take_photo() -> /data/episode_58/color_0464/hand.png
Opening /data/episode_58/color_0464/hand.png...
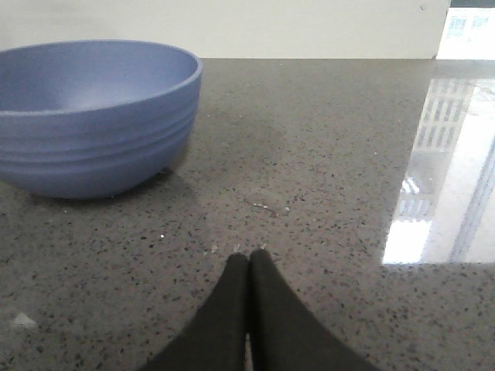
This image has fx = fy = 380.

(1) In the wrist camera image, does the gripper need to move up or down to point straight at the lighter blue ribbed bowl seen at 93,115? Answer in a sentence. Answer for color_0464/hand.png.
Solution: To line up on the lighter blue ribbed bowl seen at 93,115, the camera view shows the gripper should go up.
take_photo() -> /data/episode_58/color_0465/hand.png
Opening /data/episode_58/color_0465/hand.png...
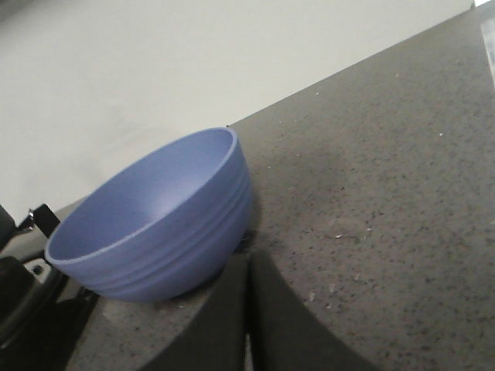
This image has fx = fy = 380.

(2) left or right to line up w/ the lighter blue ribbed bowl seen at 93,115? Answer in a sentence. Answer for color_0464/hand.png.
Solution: For alignment with the lighter blue ribbed bowl seen at 93,115, the direction of travel is left.
